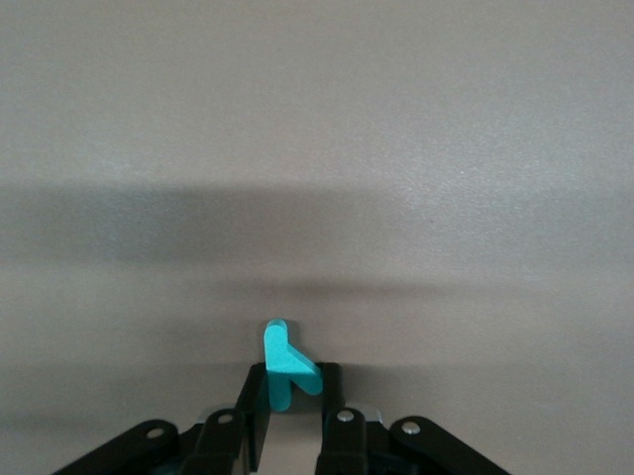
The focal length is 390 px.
the surface at 374,81 z-depth = 6 in
estimated 3D distance, the surface at 601,206 to the surface at 175,93 = 7 in
depth of the surface at 154,83 = 6 in
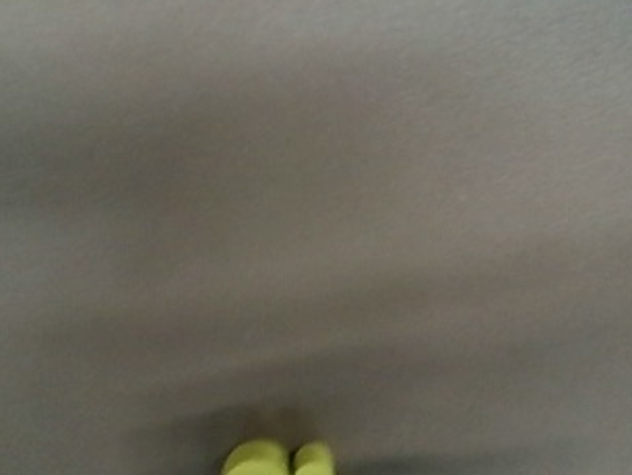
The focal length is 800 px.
the surface at 11,438 z-depth = 7 in
estimated 3D distance, the surface at 544,151 to the surface at 100,106 = 3 in
depth of the surface at 100,106 = 6 in
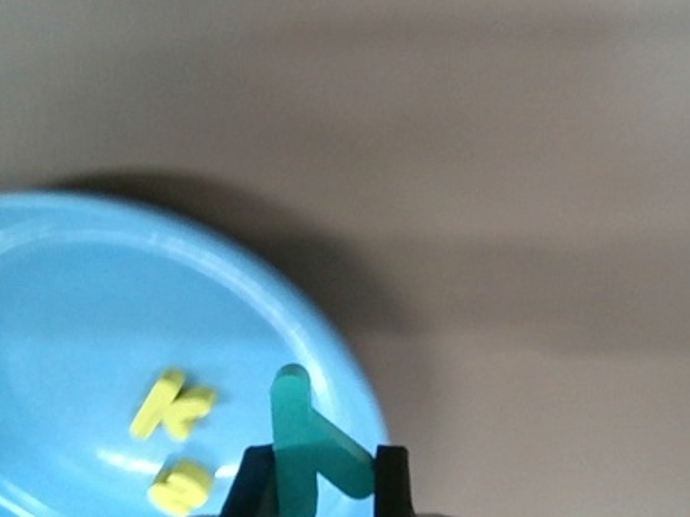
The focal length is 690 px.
the surface at 541,500 z-depth = 10 in
estimated 3D distance, the surface at 454,274 to the surface at 449,2 = 3 in
depth of the surface at 201,359 = 10 in
